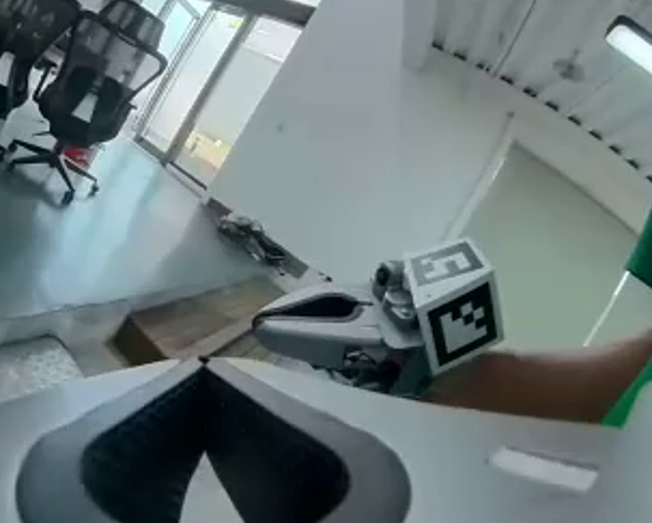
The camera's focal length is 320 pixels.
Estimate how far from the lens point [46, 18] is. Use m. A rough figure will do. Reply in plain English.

Its depth is about 0.8 m.

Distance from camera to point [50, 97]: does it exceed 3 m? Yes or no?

No.

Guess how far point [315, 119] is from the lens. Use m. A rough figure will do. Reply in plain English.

Looks like 3.2 m.

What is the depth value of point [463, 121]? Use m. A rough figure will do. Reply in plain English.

I'd say 3.0 m.

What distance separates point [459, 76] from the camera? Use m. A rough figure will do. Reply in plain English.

Roughly 3.0 m from the viewpoint.

